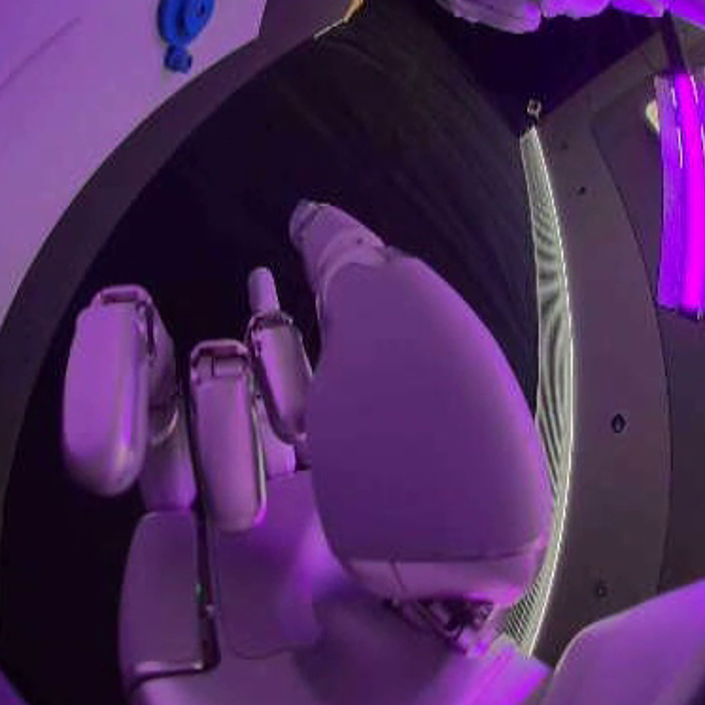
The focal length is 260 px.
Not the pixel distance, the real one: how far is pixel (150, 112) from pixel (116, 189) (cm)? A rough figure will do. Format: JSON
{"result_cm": 8}
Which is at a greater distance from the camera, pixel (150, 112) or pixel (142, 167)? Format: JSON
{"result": "pixel (142, 167)"}
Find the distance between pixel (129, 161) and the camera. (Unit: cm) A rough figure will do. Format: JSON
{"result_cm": 17}
